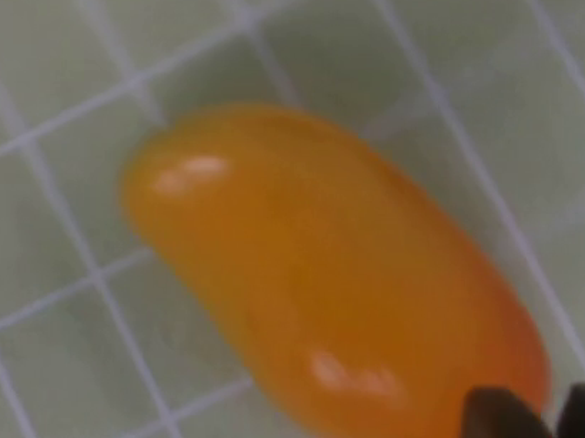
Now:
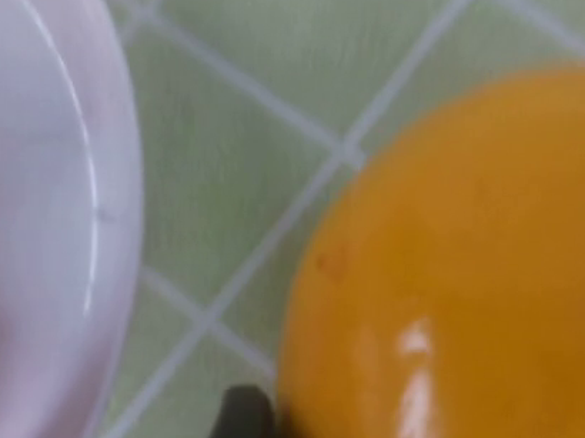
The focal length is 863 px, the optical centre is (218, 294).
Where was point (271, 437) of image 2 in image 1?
on the gripper
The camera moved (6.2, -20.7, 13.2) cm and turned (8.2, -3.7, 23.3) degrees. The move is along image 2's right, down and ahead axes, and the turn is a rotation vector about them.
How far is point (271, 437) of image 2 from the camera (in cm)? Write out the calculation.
In image 1: it moves with the camera, so can't triangulate
Estimated depth ≈ 9.8 cm
